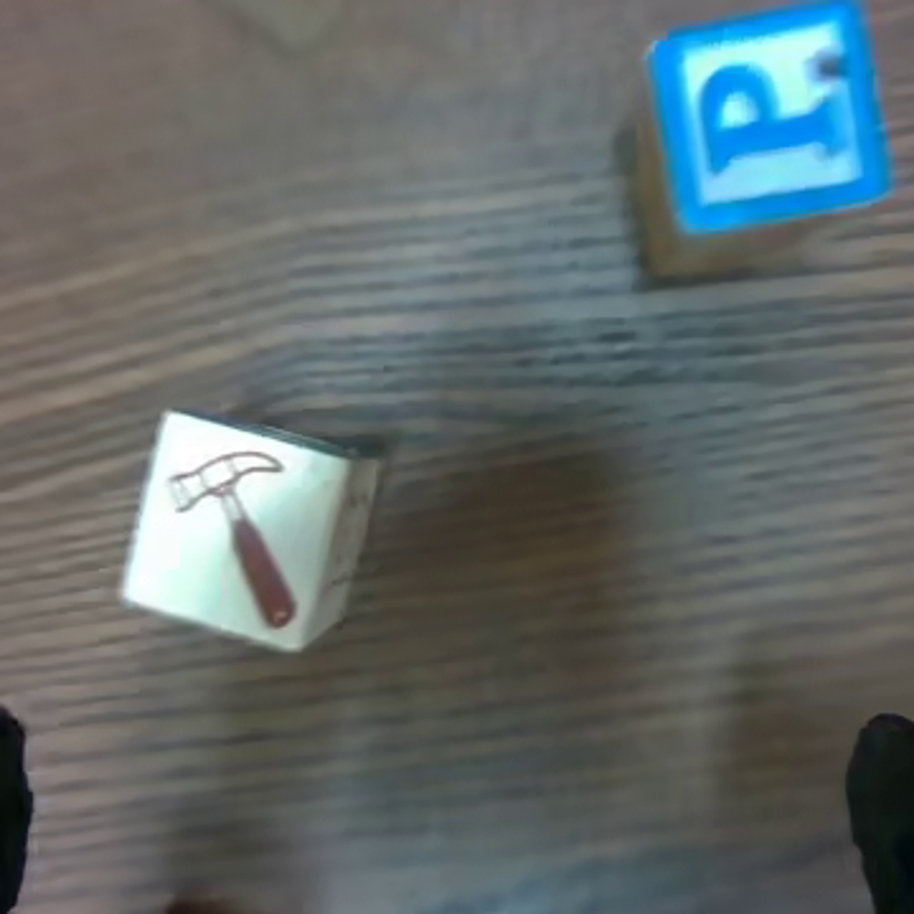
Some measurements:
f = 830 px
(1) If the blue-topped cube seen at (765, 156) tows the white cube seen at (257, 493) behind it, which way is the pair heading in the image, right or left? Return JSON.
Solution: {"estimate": "right"}
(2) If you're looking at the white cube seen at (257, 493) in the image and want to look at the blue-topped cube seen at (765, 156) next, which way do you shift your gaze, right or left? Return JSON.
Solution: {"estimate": "right"}
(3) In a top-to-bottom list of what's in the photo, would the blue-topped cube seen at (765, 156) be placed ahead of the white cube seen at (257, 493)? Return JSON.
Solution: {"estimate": "yes"}
